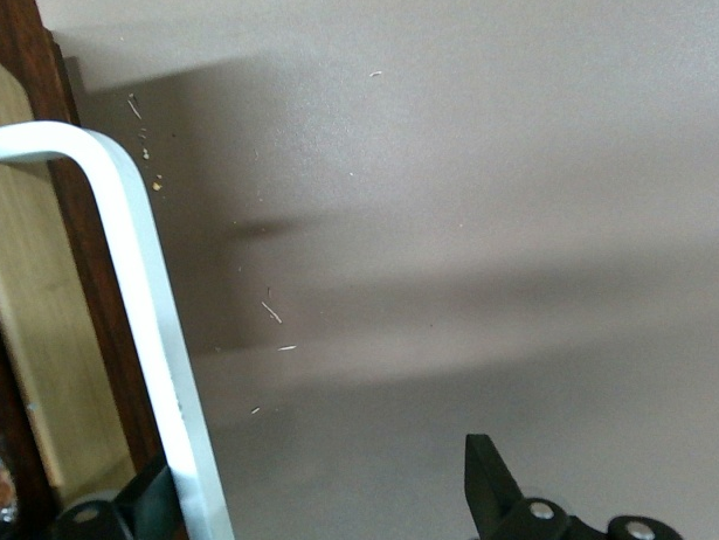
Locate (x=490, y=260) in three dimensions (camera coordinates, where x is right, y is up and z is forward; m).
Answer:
(0.076, 0.006, 0.262)

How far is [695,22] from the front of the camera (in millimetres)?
233

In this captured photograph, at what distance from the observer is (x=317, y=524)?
0.984ft

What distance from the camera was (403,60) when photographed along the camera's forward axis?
0.808 ft

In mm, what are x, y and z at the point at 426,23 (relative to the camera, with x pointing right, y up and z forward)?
(36, 132, 242)

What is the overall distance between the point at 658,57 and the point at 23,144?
0.285m

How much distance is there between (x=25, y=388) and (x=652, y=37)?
0.312 meters

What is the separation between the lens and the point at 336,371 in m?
0.280

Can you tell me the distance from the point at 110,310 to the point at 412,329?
0.164 meters

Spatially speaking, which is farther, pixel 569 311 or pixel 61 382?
pixel 569 311

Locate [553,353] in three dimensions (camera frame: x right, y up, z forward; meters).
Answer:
(0.116, -0.050, 0.269)

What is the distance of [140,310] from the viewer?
0.120 meters

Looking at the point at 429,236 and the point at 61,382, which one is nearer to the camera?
the point at 61,382

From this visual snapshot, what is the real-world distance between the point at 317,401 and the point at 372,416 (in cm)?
3.6

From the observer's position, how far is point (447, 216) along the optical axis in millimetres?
260

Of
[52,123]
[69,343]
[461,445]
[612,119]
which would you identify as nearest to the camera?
[52,123]

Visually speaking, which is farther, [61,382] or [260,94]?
[260,94]

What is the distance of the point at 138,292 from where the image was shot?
11.9 cm

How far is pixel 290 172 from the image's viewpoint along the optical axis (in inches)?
10.27

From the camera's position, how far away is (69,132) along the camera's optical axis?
0.120m

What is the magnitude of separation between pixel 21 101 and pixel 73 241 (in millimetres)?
47

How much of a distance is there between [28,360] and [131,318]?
0.036m

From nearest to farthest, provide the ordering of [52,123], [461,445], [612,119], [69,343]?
[52,123]
[69,343]
[612,119]
[461,445]
